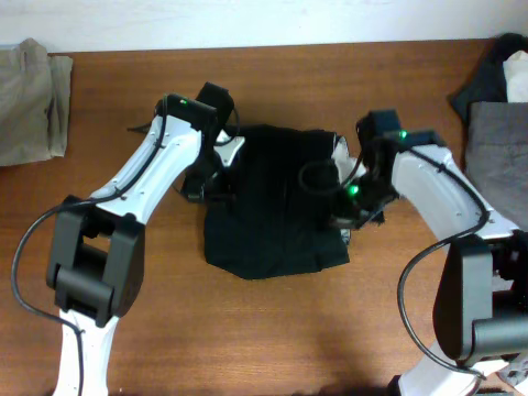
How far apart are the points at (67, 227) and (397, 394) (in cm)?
50.3
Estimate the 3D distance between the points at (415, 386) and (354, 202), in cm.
27.0
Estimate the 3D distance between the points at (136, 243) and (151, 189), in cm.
7.6
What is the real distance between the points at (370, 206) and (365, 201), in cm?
1.0
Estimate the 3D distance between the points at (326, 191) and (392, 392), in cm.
30.9
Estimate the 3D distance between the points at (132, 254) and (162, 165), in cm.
12.3
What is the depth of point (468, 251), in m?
0.465
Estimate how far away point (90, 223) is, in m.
0.552
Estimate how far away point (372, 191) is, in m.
0.738
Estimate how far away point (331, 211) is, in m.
0.779
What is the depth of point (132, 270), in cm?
52.7
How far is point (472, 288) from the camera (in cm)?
46.6
